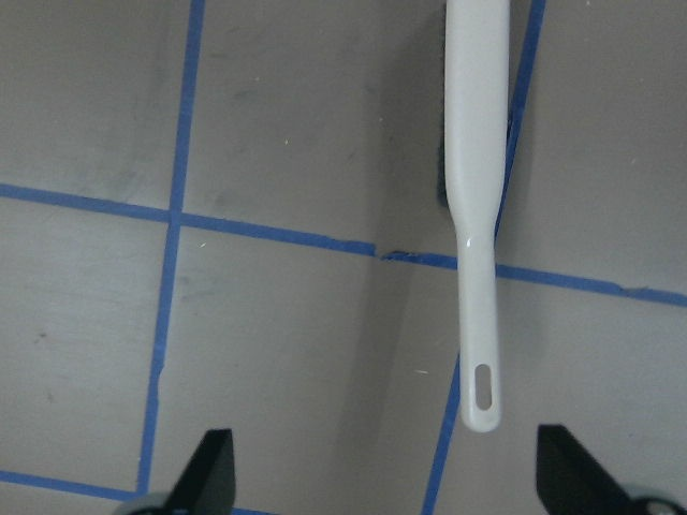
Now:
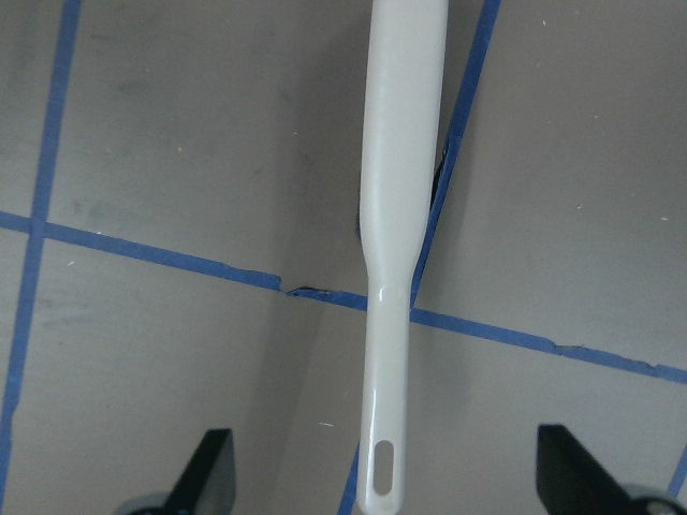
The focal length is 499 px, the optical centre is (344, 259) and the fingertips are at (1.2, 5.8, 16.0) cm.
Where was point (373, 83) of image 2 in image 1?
[450, 67]
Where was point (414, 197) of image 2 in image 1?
[492, 158]
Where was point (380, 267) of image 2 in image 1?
[466, 220]
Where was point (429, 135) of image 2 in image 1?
[501, 106]
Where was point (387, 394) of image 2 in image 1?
[482, 327]
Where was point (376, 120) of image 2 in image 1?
[454, 98]
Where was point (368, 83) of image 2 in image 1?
[446, 68]
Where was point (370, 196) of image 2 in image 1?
[454, 160]
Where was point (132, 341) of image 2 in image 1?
[254, 308]
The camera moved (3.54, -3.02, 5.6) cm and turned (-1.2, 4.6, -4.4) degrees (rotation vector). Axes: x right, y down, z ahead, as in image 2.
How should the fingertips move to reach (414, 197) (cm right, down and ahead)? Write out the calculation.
Same point in image 1: (492, 158)
Lens distortion: small
With the camera's turn undone = (492, 158) rotated by (1.2, -4.6, 4.4) degrees = (457, 159)
Shift in x = 457 - 414 = 43 px
Pixels from centre = 457 - 344 = 113 px
Depth = (focal length × move right - pixels from centre × move ahead) / shift = (499 × 3.54 - 113 × 5.6) / 43 = (1766.46 - 632.8) / 43 = 1133.66 / 43 = 26.4 cm
Right of the camera = (x - centre x) × depth / focal length = (414 - 344) × 26.4 / 499 = 3.7 cm
Down from the camera = (y - centre y) × depth / focal length = (197 - 259) × 26.4 / 499 = -3.3 cm
From the fingertips = (right, down, depth) - fingertips = (3.7, -3.3, 26.4) - (1.2, 5.8, 16.0) = (2.5, -9.1, 10.4) cm
Between the fingers? no
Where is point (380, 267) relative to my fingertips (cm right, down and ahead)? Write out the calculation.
Same point in image 1: (466, 220)
Lens distortion: small
With the camera's turn undone = (466, 220) rotated by (1.2, -4.6, 4.4) degrees = (427, 218)
Shift in y = 218 - 267 = -49 px
Pixels from centre = 218 - 259 = -41 px
Depth = (focal length × move down - pixels from centre × move ahead) / shift = (499 × (-3.02) - (-41) × 5.6) / (-49) = (-1506.98 - (-229.6)) / (-49) = -1277.38 / (-49) = 26.1 cm
Right of the camera = (x - centre x) × depth / focal length = (380 - 344) × 26.1 / 499 = 1.9 cm
Down from the camera = (y - centre y) × depth / focal length = (267 - 259) × 26.1 / 499 = 0.4 cm
From the fingertips = (right, down, depth) - fingertips = (1.9, 0.4, 26.1) - (1.2, 5.8, 16.0) = (0.7, -5.4, 10.1) cm
Between the fingers? no
